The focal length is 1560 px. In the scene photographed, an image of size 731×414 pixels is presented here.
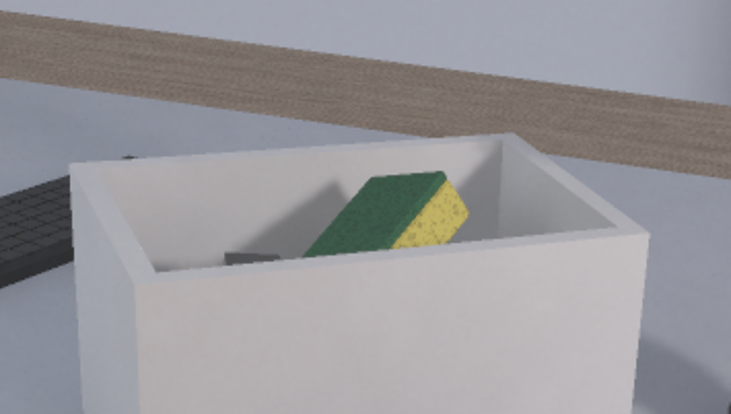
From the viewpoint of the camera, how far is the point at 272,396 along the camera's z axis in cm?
86.5

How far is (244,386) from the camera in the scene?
0.86m

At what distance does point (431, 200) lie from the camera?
0.96 metres

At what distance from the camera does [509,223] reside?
1072 mm

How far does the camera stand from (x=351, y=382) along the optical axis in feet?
2.88

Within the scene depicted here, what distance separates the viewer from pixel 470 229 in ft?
3.56

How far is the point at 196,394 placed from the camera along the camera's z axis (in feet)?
2.79
